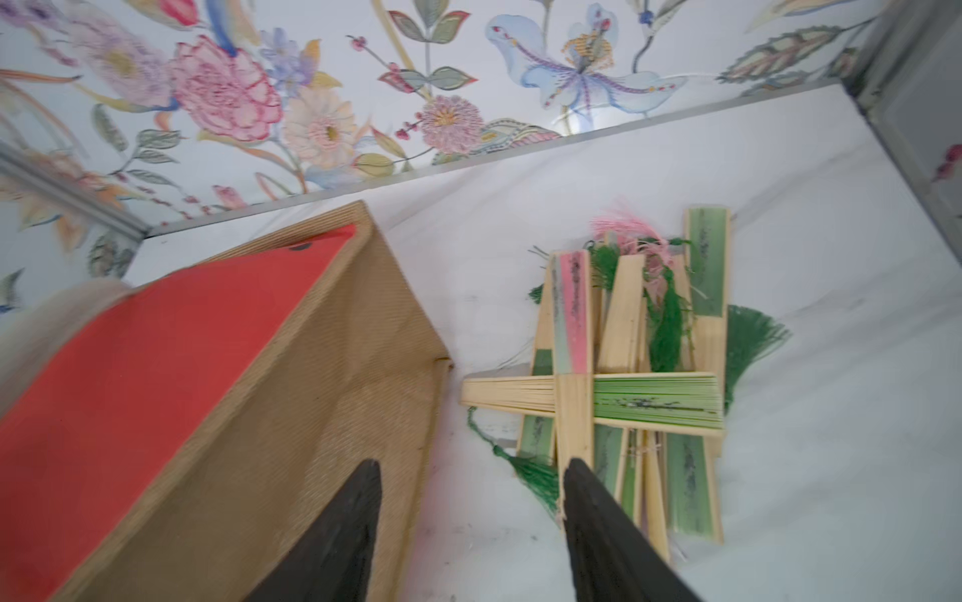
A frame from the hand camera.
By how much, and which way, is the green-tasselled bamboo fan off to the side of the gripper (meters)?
0.24 m to the right

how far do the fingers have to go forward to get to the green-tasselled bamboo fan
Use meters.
0.17 m

